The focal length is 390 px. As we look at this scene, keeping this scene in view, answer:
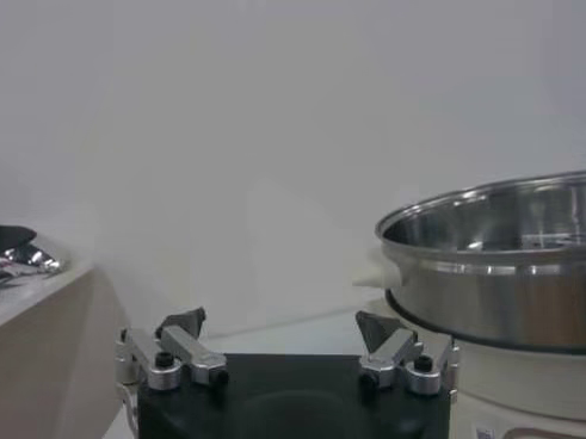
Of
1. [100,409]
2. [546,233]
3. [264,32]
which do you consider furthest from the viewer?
[100,409]

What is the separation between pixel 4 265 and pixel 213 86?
1.550 feet

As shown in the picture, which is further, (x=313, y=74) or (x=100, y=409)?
(x=100, y=409)

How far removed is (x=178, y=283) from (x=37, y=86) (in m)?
0.441

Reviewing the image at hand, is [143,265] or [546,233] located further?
[143,265]

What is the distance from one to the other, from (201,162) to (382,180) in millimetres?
327

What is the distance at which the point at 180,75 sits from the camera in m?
0.679

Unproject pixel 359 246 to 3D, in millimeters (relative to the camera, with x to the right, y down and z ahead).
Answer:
(121, 49, 729)

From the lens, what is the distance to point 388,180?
2.337 feet

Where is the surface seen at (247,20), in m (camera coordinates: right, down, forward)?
(-0.078, -0.339, 0.665)

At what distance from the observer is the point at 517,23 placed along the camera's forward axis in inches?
26.55

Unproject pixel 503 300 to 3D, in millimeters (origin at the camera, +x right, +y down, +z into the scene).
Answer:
(149, 57, 287)

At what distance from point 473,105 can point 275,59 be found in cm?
35.1

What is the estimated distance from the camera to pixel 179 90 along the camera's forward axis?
0.683 m

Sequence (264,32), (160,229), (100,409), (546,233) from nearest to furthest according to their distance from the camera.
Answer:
(546,233)
(264,32)
(160,229)
(100,409)

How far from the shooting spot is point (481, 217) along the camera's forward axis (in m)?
0.498

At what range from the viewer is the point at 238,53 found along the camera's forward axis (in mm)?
674

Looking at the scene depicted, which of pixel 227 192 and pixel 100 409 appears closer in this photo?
pixel 227 192

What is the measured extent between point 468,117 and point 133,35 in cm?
60.1

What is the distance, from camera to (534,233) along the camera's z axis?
490mm

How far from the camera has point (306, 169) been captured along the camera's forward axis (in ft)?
2.322

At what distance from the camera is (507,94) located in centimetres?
69.2

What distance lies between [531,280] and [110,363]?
0.767 m
